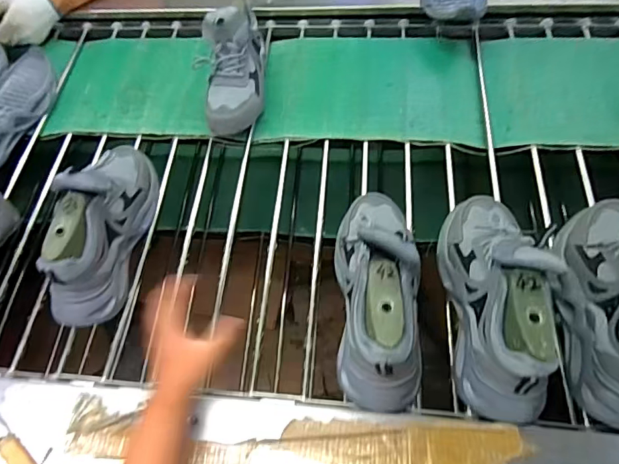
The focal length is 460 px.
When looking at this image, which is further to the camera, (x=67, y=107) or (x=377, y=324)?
(x=67, y=107)

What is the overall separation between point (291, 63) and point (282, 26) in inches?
4.81

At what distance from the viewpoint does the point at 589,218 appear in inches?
27.34

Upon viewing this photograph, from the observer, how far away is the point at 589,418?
1.944 feet

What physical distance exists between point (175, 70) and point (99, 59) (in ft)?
0.642

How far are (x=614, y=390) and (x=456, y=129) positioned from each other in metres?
0.501

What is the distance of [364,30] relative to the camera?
1.059 metres

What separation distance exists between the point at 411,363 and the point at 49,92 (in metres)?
0.891

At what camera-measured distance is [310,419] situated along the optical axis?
542 mm

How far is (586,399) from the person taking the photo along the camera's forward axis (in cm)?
58.5

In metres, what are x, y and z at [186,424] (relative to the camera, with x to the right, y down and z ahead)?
(-0.155, 0.241, 0.535)

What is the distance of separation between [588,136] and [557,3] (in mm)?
356

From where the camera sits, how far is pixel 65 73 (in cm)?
98.5

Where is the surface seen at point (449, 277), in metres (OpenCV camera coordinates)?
(0.195, 0.067, 0.672)

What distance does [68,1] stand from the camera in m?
1.054

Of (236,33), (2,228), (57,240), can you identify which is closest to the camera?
(57,240)

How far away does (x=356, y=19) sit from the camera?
1.079 meters

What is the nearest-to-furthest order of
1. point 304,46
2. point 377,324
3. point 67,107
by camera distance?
point 377,324 < point 67,107 < point 304,46

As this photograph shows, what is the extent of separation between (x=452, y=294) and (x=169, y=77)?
723mm

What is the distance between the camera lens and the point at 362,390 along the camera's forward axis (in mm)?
564

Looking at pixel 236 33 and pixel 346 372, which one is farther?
pixel 236 33

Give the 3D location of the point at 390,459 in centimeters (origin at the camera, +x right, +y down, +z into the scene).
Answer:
(9.2, 26.6, 51.9)

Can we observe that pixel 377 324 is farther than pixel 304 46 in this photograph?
No
